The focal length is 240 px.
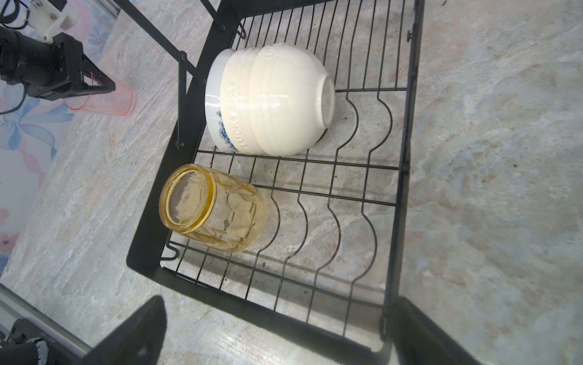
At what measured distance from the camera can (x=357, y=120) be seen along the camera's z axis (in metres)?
0.30

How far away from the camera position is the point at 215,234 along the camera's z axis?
0.22m

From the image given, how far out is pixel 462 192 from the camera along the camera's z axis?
0.25 meters

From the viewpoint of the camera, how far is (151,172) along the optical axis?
0.40 meters

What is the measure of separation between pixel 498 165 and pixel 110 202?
22.23 inches

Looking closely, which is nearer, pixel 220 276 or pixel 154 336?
pixel 154 336

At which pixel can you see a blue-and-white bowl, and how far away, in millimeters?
(216,110), 241 millimeters

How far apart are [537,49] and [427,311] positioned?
27.7 cm

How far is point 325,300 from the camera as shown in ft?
0.85

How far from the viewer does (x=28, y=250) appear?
0.46 m

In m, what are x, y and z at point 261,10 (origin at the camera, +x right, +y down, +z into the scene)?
(-0.052, -0.269, 0.382)

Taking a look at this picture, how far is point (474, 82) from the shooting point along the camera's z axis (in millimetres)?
271

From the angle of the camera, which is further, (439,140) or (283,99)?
(439,140)

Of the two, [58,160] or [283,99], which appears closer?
[283,99]

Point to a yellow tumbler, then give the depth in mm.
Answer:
(211, 208), 208 mm

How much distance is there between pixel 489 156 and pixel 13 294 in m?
0.80

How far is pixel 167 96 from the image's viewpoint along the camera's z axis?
447 millimetres

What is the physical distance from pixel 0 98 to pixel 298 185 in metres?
0.71

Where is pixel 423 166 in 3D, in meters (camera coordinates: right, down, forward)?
(0.142, -0.017, 0.264)
